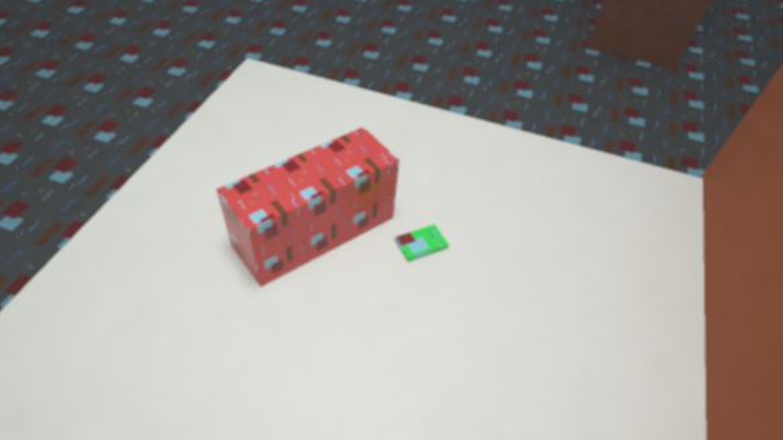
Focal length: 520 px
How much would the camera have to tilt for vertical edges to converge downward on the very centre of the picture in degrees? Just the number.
43

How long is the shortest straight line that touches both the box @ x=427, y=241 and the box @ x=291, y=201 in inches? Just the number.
1.4

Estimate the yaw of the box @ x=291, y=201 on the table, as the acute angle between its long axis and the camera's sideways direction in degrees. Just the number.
38

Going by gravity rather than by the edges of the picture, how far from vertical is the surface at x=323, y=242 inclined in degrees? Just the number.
0

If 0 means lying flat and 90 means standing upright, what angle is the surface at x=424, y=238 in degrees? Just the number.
0

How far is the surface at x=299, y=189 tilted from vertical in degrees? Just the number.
90

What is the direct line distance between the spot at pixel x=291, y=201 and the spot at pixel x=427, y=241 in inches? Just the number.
8.5

